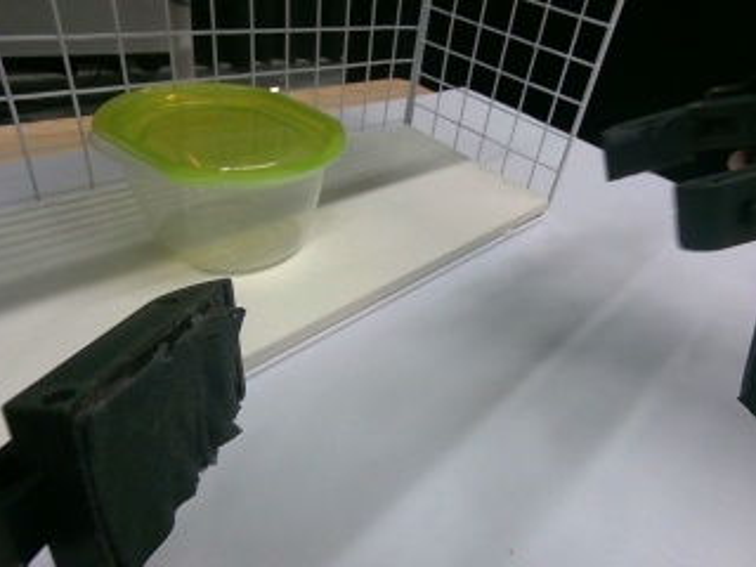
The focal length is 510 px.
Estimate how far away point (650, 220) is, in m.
0.441
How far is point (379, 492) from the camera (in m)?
0.194
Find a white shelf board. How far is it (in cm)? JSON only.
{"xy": [55, 265], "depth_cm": 23.0}
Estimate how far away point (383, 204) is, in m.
0.338
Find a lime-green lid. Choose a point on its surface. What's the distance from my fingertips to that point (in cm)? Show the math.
Where the fingertips would meet: at (488, 317), depth ≈ 11.4 cm
Lime-green lid: at (213, 133), depth ≈ 26.2 cm
Forward = object depth - fingertip depth = 26.2 - 11.4 = 14.8 cm
Right of the fingertips ≈ -12.8 cm
Down from the fingertips ≈ -8.5 cm
Distance = √(forward² + right² + down²) = √(14.8² + (-12.8)² + (-8.5)²) = 21.3 cm
